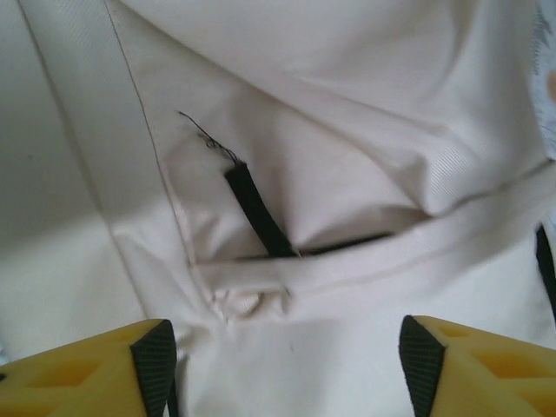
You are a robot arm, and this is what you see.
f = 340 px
[request] Quick check: fingertips to the black strap at (256, 213), along the approach axis, how far? Roughly is fine.
[reply] 7 cm.
